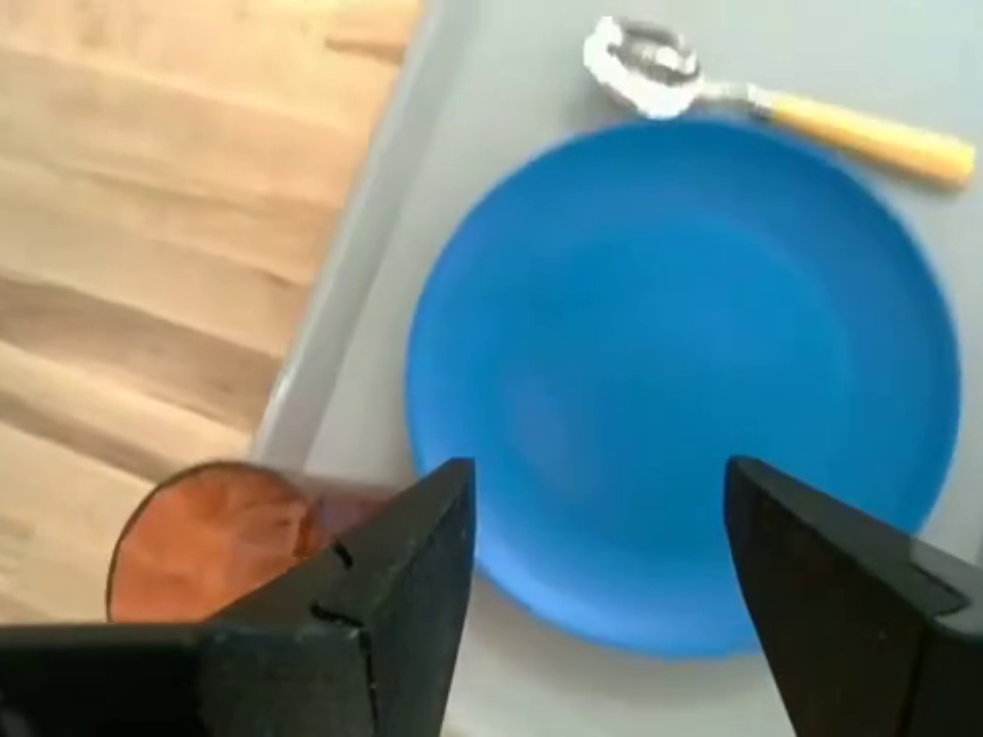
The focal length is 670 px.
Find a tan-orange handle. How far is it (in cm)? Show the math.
Location: (930, 154)
Endpoints: (769, 98), (972, 169)
Apparent size = √((972 - 769)² + (169 - 98)²) = 215 px
True size ≈ 9.9 cm
Depth = focal length × true size / apparent size = 670 × 9.9 / 215 = 30.9 cm
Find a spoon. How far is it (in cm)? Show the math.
Location: (639, 60)
Endpoints: (585, 45), (956, 186)
Apparent size = √((956 - 585)² + (186 - 45)²) = 397 px
True size ≈ 19.0 cm
Depth = focal length × true size / apparent size = 670 × 19.0 / 397 = 32.1 cm
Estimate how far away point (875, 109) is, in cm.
32.5
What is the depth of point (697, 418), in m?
0.32
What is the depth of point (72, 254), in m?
0.40
